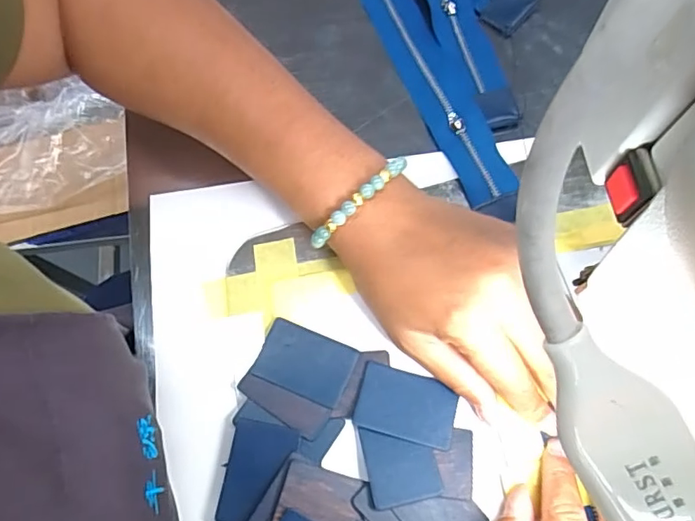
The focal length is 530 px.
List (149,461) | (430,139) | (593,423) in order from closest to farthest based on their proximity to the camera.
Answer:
(593,423)
(149,461)
(430,139)

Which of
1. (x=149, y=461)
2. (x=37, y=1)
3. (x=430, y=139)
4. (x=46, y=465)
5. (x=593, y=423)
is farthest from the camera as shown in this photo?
(x=430, y=139)

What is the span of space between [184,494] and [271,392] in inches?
2.69

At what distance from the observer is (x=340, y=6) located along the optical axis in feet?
1.19

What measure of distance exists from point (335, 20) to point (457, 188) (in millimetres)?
146

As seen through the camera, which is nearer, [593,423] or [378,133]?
[593,423]

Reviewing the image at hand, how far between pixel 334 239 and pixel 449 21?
0.579ft

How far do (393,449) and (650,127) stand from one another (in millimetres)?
190

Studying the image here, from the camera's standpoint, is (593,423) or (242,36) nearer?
(593,423)

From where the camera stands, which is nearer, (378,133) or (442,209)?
(442,209)

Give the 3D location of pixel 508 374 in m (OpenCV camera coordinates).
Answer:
(0.074, 0.053, 0.242)

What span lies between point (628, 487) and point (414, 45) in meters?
0.29

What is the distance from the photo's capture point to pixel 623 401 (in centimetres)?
12.4

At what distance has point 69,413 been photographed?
0.19 metres

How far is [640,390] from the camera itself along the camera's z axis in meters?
0.12

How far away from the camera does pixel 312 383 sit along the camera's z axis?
0.28 meters

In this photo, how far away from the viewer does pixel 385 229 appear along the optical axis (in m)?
0.26

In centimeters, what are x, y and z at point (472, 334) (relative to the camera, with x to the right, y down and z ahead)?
(5.6, 3.3, 23.5)

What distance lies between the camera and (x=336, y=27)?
362mm

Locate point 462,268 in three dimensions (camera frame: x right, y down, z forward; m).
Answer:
(0.052, 0.004, 0.239)

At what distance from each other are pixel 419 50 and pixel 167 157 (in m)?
0.19

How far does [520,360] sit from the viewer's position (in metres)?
0.24

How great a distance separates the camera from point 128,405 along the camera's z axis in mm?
214
